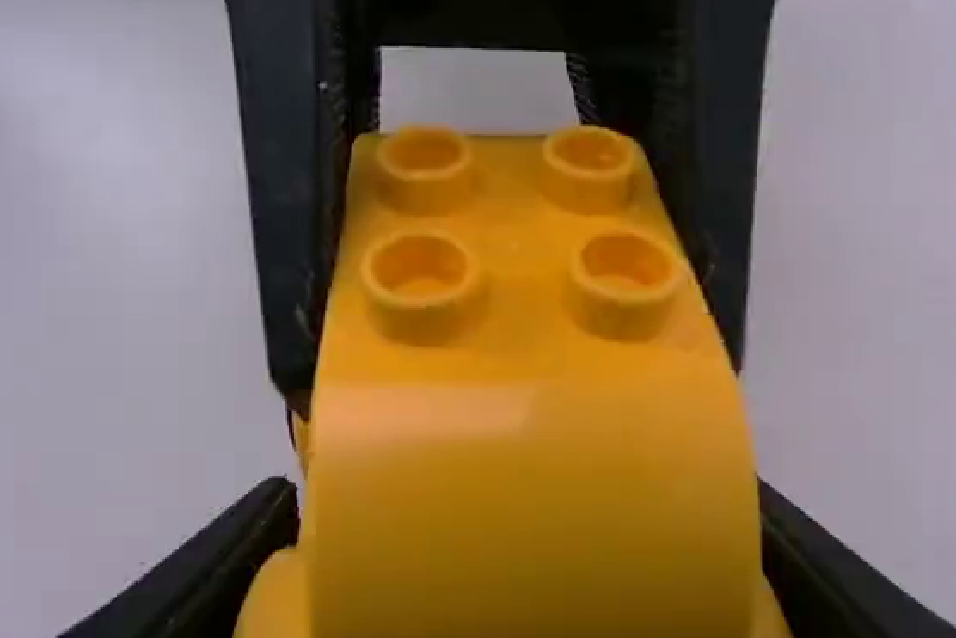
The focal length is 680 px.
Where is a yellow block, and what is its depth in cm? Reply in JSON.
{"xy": [533, 490], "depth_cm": 5.2}
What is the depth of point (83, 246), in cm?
15.1
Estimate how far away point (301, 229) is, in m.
0.06
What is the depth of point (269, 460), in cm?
11.5
